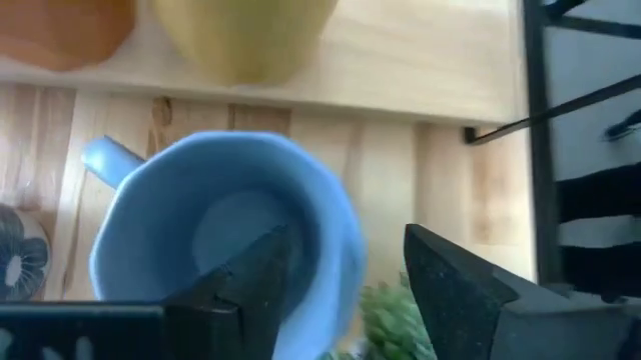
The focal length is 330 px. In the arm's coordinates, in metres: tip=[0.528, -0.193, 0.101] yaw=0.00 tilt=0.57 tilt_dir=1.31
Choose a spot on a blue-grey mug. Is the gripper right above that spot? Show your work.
Blue-grey mug: pixel (225, 235)
Spot straight below the gripper: (350, 239)
Offset right in the picture ≈ -0.054 m
Offset up in the picture ≈ 0.004 m
Picture right, in the arm's axes = (cos(yaw), sin(yaw)) = (cos(0.00), sin(0.00)) = (1.000, 0.000)
Picture up, in the arm's axes = (-sin(yaw), cos(yaw)) = (0.000, 1.000)
Move = offset right × picture right + offset up × picture up = -0.054 × (1.000, 0.000) + 0.004 × (0.000, 1.000) = (-0.054, 0.004) m
Target = tip + move = (0.528, -0.193) + (-0.054, 0.004) = (0.474, -0.189) m
Distance to move = √((-0.054)² + 0.004²) = 0.054 m
Lined up (within 0.02 m)? 0.054 ≥ 0.02, so no
